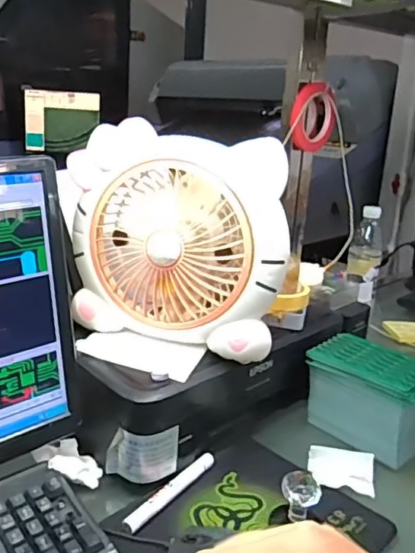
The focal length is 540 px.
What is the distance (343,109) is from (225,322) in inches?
56.45

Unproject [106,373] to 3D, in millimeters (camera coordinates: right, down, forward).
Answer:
(-113, 108, 598)

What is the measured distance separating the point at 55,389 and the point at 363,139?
1588mm

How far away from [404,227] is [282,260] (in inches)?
56.24

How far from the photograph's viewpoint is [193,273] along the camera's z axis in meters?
0.624

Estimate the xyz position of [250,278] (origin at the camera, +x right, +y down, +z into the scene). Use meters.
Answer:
(0.046, 0.002, 0.603)

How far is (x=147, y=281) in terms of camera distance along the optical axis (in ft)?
2.124

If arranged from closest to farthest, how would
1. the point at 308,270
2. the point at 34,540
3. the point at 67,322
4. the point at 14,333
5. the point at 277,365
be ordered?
1. the point at 34,540
2. the point at 67,322
3. the point at 277,365
4. the point at 308,270
5. the point at 14,333

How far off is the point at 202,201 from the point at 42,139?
2053 millimetres

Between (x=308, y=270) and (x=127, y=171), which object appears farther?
(x=308, y=270)

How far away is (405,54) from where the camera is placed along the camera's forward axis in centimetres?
175.7

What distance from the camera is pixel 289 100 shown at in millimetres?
954

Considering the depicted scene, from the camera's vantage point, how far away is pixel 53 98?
241.1cm

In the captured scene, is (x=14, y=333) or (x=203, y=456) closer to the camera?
(x=203, y=456)

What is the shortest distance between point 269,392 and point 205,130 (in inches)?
78.36

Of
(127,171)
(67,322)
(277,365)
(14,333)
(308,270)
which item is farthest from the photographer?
(14,333)

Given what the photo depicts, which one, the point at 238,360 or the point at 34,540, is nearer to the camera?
the point at 34,540

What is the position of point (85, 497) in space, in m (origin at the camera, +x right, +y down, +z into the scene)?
(-0.134, 0.242, 0.586)

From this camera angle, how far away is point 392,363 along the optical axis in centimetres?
70.5

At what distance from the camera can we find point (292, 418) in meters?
0.766

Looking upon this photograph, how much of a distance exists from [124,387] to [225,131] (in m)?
2.079

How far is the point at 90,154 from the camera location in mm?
626

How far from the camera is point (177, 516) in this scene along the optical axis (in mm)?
569
